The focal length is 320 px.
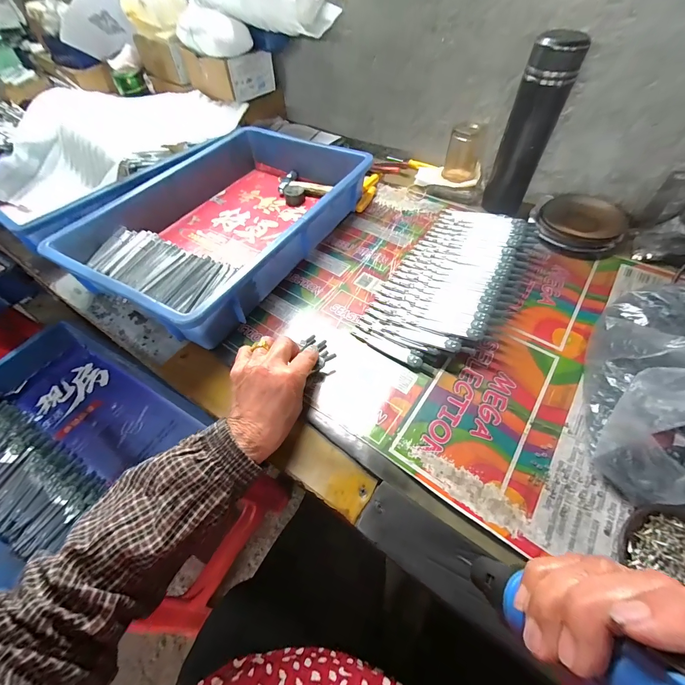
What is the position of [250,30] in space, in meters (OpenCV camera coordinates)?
(-0.162, -0.553, 0.567)

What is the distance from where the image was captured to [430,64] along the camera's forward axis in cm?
54.2

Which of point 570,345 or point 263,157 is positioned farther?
point 263,157

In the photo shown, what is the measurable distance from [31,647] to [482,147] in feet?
2.651

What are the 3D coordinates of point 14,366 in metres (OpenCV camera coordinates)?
(-0.552, 0.041, 0.538)

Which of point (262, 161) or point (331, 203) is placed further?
point (262, 161)

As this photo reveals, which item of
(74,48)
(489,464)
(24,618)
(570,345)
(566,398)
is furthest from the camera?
(74,48)

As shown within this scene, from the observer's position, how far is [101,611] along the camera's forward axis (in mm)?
230

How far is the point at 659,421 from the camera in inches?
11.02

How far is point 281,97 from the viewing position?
2.387 ft

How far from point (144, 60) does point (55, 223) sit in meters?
0.519

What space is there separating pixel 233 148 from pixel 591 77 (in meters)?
0.581

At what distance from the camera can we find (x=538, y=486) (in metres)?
0.304

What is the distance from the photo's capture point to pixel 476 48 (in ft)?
1.619

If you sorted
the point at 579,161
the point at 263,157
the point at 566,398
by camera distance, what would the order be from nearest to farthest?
the point at 566,398 < the point at 579,161 < the point at 263,157

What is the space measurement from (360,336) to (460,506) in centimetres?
21.6

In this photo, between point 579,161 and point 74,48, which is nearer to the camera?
point 579,161

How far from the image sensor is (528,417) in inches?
13.57

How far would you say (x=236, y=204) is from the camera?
0.598m

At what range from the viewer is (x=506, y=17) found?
45.1 cm

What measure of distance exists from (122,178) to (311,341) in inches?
16.86

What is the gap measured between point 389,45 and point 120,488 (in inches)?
29.72

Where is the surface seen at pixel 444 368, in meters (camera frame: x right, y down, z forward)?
(0.122, 0.031, 0.384)
